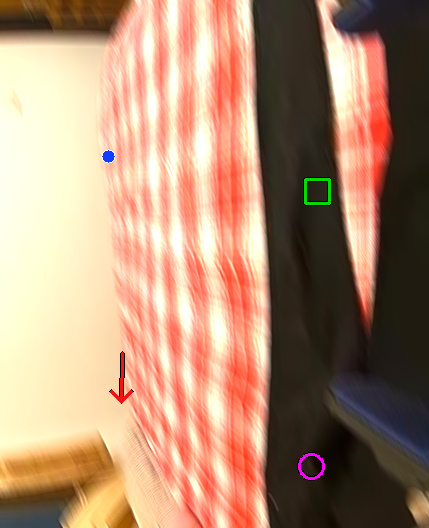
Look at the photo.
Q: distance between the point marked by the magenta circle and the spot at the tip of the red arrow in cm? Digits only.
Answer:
220.4
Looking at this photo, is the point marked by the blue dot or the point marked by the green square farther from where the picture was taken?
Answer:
point marked by the blue dot
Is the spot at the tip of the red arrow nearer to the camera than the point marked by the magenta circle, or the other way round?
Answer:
point marked by the magenta circle
